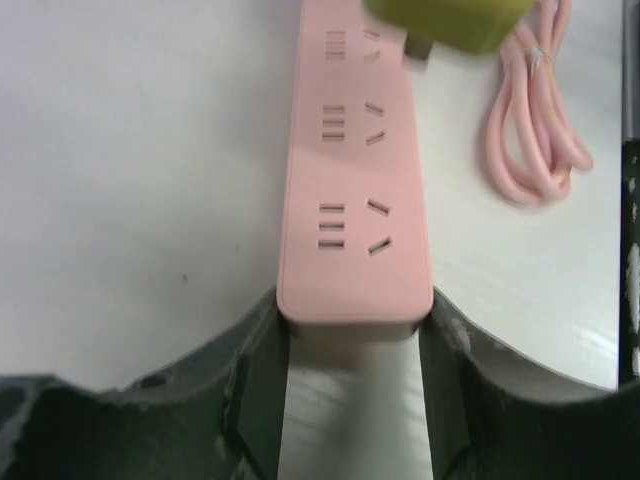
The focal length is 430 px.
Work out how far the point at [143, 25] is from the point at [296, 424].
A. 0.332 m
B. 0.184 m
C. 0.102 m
B
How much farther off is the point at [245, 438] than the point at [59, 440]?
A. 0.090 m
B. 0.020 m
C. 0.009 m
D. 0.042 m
D
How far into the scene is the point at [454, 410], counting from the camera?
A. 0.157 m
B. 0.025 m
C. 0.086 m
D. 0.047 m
C
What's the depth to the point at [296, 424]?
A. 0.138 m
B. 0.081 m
A
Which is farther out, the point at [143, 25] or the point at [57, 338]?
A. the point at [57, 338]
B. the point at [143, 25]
B
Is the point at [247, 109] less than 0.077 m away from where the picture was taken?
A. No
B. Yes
A
